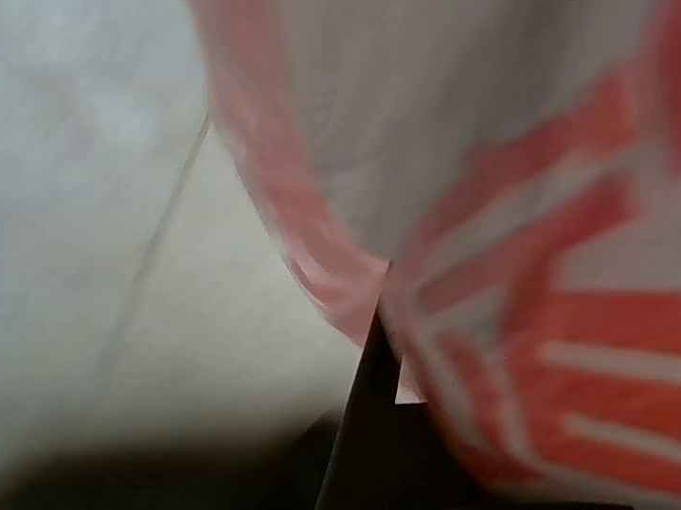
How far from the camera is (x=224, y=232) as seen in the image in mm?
431

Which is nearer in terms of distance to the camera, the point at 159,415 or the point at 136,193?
the point at 136,193

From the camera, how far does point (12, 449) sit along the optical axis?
1.871 feet

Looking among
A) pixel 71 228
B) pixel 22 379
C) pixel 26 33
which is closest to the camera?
pixel 26 33

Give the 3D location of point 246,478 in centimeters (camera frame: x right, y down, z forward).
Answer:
(-8.2, 20.2, 58.0)

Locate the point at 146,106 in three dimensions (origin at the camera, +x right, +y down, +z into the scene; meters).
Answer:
(-0.108, -0.085, 0.368)

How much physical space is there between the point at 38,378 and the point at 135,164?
22.0 centimetres

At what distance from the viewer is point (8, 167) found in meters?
0.390

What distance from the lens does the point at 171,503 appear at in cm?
53.8

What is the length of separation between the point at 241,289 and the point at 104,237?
96 mm

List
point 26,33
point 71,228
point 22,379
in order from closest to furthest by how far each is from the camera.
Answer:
point 26,33, point 71,228, point 22,379

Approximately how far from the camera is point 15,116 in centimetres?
36.8

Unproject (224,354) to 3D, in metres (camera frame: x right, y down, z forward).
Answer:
(-0.089, 0.079, 0.511)

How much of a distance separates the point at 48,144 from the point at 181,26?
4.31 inches

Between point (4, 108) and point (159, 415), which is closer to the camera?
point (4, 108)

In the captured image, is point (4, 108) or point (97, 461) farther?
point (97, 461)

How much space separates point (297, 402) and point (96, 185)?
0.262 metres

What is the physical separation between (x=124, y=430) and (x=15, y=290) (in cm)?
17.5

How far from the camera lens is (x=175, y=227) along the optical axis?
16.72 inches

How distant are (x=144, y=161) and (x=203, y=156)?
0.113 feet

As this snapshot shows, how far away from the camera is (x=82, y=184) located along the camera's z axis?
400 mm

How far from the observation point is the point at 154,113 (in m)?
0.370

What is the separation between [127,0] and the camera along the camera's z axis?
329 millimetres
